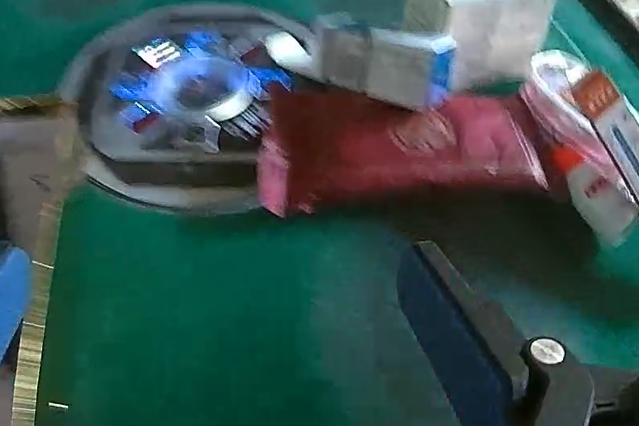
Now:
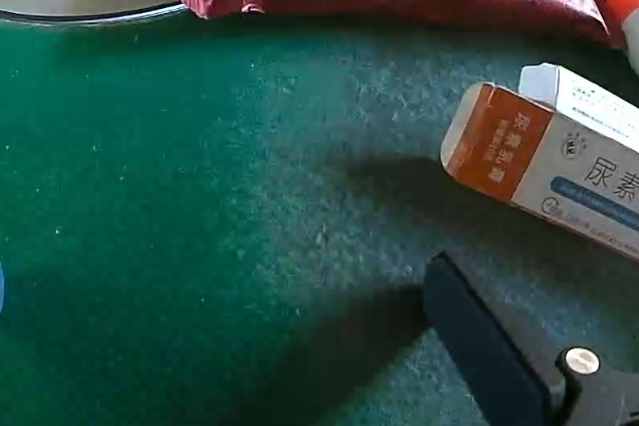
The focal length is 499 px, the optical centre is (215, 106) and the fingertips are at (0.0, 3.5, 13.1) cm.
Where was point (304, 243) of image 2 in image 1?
[350, 365]
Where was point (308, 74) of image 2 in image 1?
[346, 250]
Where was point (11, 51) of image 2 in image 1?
[148, 232]
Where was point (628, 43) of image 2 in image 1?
[570, 192]
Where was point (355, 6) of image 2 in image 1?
[375, 199]
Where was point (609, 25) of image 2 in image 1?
[553, 186]
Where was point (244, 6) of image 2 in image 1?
[304, 207]
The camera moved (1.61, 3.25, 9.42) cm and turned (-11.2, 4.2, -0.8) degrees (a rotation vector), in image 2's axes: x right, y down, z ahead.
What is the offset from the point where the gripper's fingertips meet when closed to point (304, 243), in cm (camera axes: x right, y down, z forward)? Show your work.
Match in image 1: (350, 365)
Lens distortion: too large to triangulate
Depth by eye ~ 11.7 cm
Right of the camera = (x - centre x) * depth / focal length = (304 - 215) * 11.7 / 499 = 2.1 cm
Down from the camera = (y - centre y) * depth / focal length = (243 - 106) * 11.7 / 499 = 3.2 cm
Offset = (right, down, depth) - fingertips = (2.1, 3.2, 11.7) - (0.0, 3.5, 13.1) = (2.1, -0.3, -1.4) cm
Is that point where the fingertips would close? maybe
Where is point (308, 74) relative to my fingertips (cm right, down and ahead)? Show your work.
Match in image 1: (346, 250)
Lens distortion: too large to triangulate
Depth by eye ~ 14.8 cm
Right of the camera = (x - centre x) * depth / focal length = (308 - 215) * 14.8 / 499 = 2.8 cm
Down from the camera = (y - centre y) * depth / focal length = (74 - 106) * 14.8 / 499 = -0.9 cm
Offset = (right, down, depth) - fingertips = (2.8, -0.9, 14.8) - (0.0, 3.5, 13.1) = (2.8, -4.4, 1.7) cm
Is that point where the fingertips would close? no
